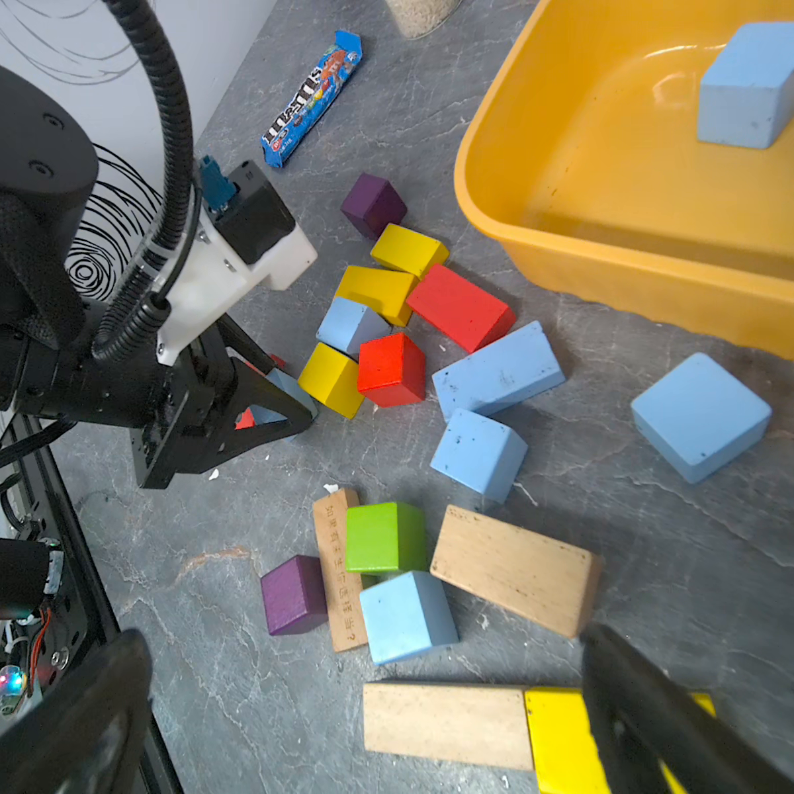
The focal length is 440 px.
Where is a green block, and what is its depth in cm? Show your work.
Position in the image: (384, 527)
Endpoints: (346, 539), (425, 535)
Size in the image = √((425 - 346)² + (539 - 535)²) = 79 px
Physical size ≈ 4.0 cm
Depth = focal length · physical size / size in the image = 440 · 4.0 / 79 = 22.3 cm
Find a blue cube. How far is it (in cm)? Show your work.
Position in the image: (409, 624)
Endpoints: (366, 628), (447, 603)
Size in the image = √((447 - 366)² + (628 - 603)²) = 85 px
Physical size ≈ 3.8 cm
Depth = focal length · physical size / size in the image = 440 · 3.8 / 85 = 19.7 cm
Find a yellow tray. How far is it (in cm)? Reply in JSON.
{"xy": [639, 219], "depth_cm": 21.8}
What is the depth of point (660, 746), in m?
0.071
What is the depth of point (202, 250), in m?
0.199
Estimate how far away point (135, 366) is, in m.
0.210
